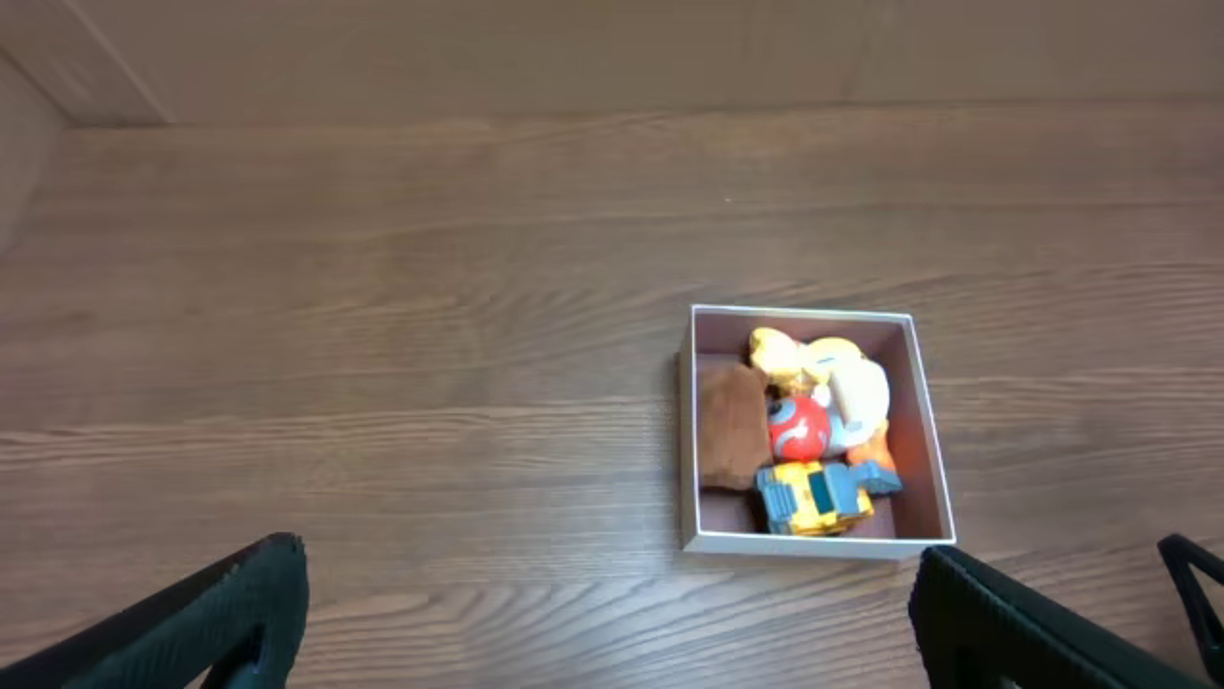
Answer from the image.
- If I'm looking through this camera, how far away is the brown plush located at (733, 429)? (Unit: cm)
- 48.9 cm
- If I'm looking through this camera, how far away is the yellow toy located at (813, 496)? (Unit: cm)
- 47.2 cm
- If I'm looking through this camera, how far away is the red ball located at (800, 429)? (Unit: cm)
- 50.3 cm
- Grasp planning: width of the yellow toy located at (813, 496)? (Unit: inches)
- 2.1 in
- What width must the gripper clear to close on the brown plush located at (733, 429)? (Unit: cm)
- 5.5 cm
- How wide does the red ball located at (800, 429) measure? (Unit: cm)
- 5.0 cm
